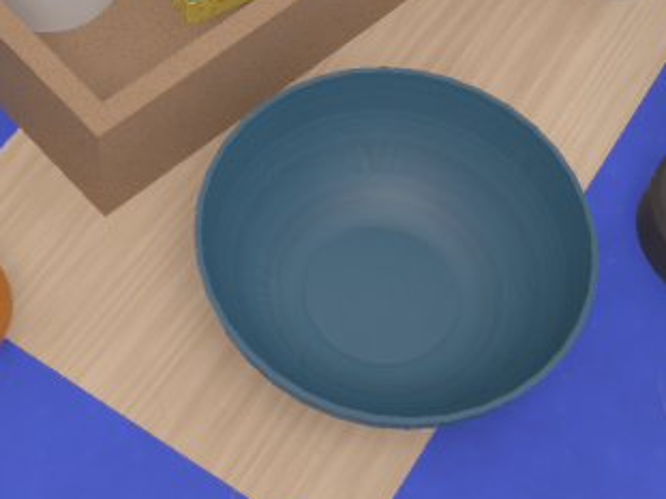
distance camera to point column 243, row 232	69 cm
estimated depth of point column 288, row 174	71 cm
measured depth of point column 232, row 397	68 cm
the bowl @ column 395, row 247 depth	72 cm
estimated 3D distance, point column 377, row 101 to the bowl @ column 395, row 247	7 cm
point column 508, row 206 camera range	71 cm
